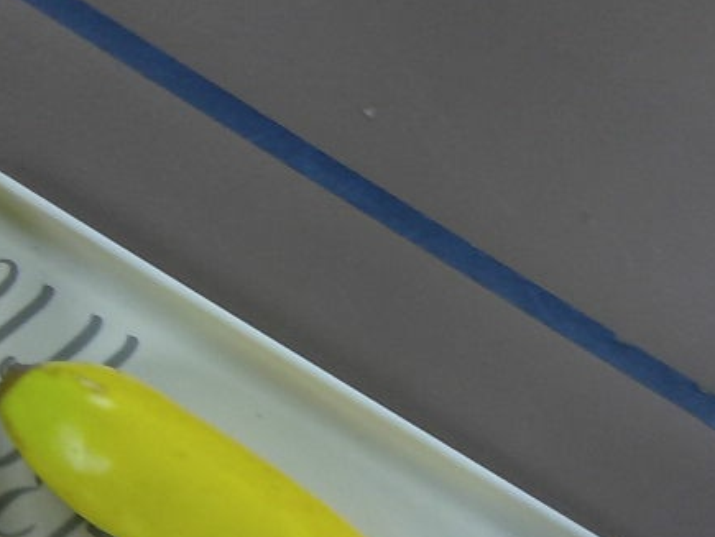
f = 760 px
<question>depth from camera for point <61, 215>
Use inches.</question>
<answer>Roughly 8.7 inches from the viewpoint.</answer>
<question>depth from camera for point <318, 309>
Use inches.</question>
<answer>Roughly 9.2 inches from the viewpoint.</answer>
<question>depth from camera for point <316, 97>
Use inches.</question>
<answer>Roughly 9.6 inches from the viewpoint.</answer>
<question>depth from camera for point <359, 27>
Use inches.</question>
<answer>Roughly 9.9 inches from the viewpoint.</answer>
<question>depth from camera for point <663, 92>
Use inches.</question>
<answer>Roughly 10.2 inches from the viewpoint.</answer>
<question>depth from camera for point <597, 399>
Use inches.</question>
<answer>Roughly 9.4 inches from the viewpoint.</answer>
